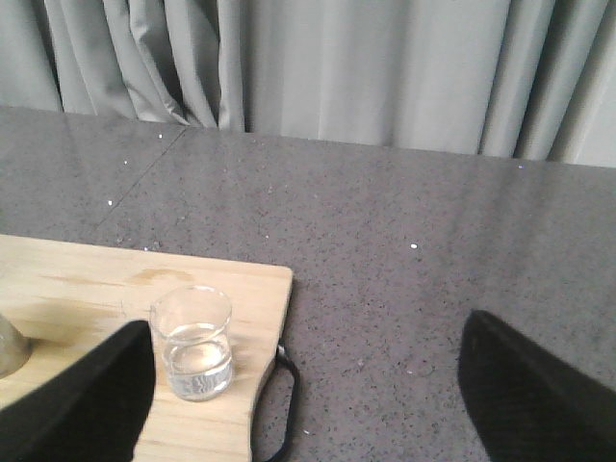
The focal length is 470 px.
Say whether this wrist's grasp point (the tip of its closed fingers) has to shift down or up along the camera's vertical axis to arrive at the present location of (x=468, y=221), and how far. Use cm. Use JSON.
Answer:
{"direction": "up", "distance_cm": 3.0}

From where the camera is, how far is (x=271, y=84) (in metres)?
0.70

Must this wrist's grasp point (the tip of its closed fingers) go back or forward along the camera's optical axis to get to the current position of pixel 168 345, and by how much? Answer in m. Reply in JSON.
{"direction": "forward", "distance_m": 0.167}

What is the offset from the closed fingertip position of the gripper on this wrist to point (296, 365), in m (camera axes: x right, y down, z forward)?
(-0.012, 0.078, 0.242)

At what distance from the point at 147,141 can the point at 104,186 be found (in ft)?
0.41

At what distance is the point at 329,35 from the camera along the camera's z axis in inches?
24.28

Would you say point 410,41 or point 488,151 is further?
point 488,151

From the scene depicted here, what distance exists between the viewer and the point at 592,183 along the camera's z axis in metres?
0.62

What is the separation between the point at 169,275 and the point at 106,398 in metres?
0.33

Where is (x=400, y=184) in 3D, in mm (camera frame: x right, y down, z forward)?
(113, -46, 599)

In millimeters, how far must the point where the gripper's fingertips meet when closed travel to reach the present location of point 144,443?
219

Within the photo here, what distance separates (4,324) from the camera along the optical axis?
1.033 ft

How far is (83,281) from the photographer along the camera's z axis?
397 millimetres

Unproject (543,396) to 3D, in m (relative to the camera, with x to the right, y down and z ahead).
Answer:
(0.040, 0.030, 0.082)

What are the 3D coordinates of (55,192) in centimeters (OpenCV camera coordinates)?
(-29.2, -3.3, 54.1)

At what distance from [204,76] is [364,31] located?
22.9 cm

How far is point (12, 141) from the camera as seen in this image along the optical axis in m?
0.64

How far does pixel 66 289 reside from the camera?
38.8cm

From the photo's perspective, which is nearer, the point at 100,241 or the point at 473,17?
the point at 100,241

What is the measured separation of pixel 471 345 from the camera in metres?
0.11

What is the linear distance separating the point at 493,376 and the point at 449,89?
1.956 feet

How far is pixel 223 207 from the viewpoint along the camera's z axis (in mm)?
535

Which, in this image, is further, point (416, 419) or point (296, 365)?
point (296, 365)

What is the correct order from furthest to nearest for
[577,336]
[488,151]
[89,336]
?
[488,151] > [577,336] > [89,336]

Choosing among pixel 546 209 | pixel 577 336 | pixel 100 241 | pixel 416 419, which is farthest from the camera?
pixel 546 209

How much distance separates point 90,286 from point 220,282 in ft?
0.34

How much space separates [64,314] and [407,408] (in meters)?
0.27
